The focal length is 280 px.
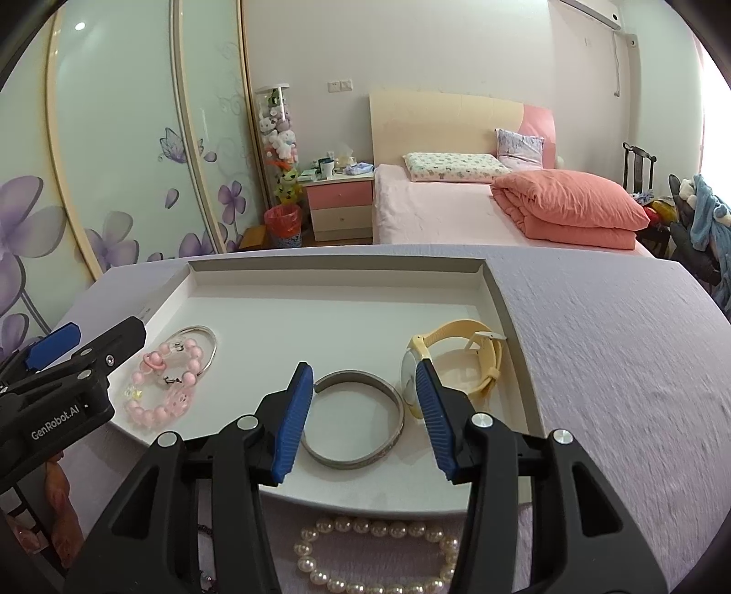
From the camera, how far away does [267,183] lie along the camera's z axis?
1.997m

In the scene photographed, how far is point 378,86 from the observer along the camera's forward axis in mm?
1603

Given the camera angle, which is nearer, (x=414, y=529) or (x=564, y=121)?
(x=414, y=529)

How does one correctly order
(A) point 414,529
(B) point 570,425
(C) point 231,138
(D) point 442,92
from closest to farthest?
(A) point 414,529 < (B) point 570,425 < (C) point 231,138 < (D) point 442,92

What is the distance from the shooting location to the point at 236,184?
160.7 centimetres

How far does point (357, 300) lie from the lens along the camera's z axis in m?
0.258

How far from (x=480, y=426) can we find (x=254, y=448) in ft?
0.214

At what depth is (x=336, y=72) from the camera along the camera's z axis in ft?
5.046

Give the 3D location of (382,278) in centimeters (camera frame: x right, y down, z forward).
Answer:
(1.7, -1.7, 26.7)

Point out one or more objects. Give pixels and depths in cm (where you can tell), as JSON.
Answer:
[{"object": "thin silver bangle", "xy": [201, 343]}, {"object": "pearl bracelet", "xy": [379, 558]}, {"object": "pink bead bracelet", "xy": [158, 398]}, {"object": "white tray", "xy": [320, 293], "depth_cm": 27.1}, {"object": "grey metal bangle", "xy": [354, 421]}, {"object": "purple tablecloth", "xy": [617, 366]}]

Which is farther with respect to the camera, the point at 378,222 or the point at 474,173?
the point at 474,173

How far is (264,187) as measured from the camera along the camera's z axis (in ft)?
6.601

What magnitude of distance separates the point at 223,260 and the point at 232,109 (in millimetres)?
1806

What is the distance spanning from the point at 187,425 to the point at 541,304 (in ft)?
1.061

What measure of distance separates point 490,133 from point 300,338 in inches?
85.08

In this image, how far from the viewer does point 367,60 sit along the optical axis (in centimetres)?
147.7

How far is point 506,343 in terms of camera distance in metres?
0.177

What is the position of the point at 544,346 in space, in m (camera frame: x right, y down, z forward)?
(0.150, 0.041, 0.198)
